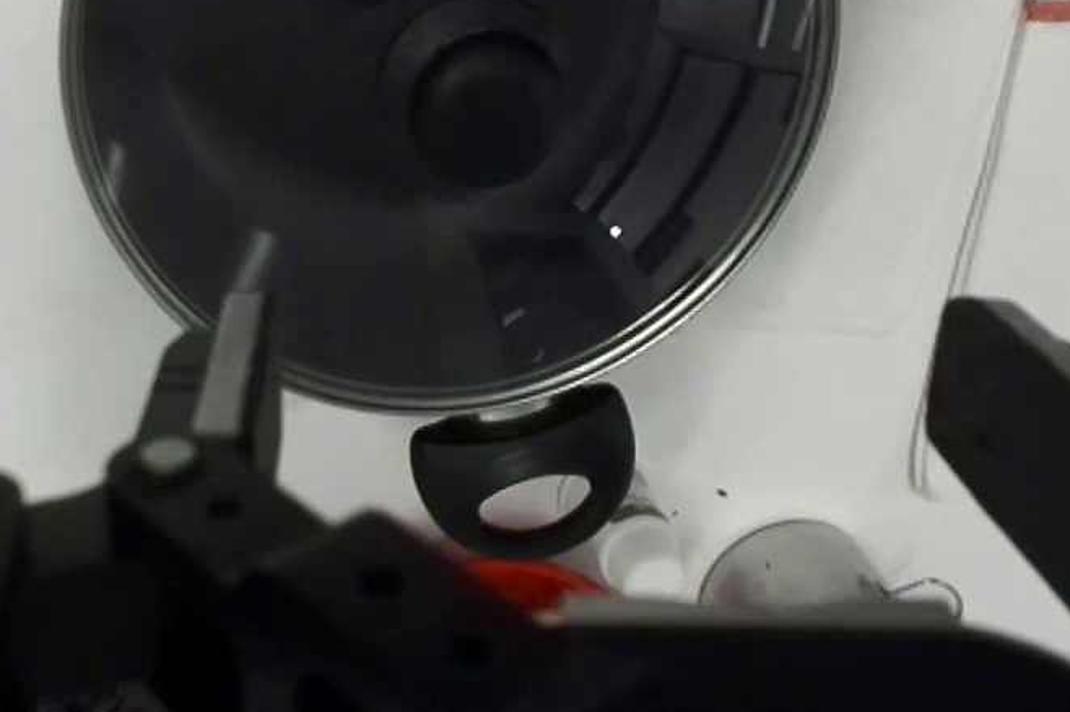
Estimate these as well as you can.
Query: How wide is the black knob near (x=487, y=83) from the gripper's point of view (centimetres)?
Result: ~4.1 cm
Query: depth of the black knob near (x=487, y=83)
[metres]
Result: ~0.335 m
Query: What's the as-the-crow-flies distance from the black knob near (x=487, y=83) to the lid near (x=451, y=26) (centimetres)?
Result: ~2.4 cm
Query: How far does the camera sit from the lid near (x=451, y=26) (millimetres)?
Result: ~347 mm
